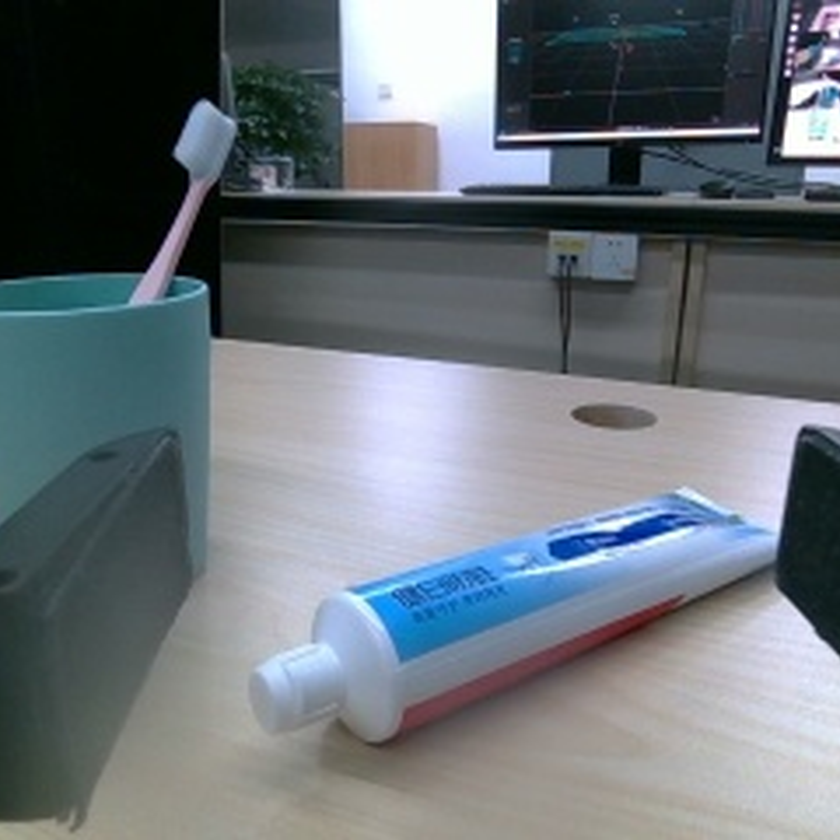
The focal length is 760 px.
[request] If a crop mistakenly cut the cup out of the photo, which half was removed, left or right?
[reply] left
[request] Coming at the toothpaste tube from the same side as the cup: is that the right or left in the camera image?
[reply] left
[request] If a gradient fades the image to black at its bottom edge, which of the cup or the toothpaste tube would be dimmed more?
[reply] the toothpaste tube
